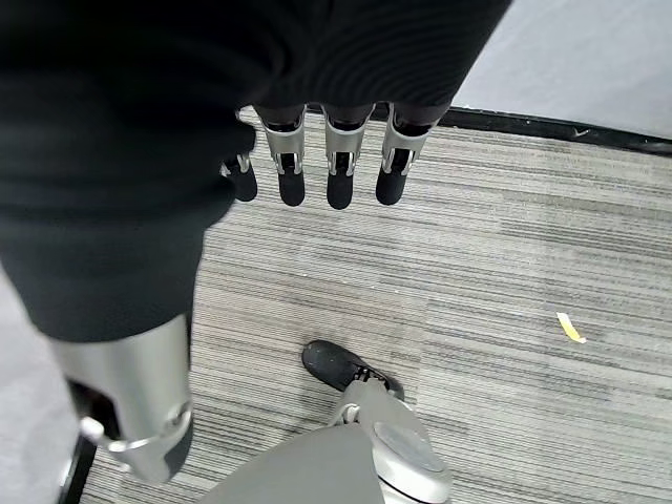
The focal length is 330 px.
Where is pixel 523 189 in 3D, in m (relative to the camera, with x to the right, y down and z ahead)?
(0.403, -0.156, 0.658)

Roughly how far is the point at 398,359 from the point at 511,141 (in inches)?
20.01

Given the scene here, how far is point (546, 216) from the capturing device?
0.638m

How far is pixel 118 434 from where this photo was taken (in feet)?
0.215

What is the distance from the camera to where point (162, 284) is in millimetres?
60

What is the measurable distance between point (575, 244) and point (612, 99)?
0.267m

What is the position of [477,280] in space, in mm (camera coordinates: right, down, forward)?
(292, 23, 615)

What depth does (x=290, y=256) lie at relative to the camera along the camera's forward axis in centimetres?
66.0

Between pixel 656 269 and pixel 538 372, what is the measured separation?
0.299m

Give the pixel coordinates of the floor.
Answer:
(505, 315)

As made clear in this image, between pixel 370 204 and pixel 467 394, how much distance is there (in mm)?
391

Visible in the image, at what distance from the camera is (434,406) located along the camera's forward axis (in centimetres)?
56.2

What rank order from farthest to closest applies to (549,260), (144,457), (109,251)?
(549,260)
(144,457)
(109,251)

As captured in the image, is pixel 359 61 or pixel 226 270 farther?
pixel 226 270

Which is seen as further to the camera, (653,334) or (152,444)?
(653,334)

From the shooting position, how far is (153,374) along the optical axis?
0.064 metres

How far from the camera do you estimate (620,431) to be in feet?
1.740

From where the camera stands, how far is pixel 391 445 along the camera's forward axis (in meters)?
0.259
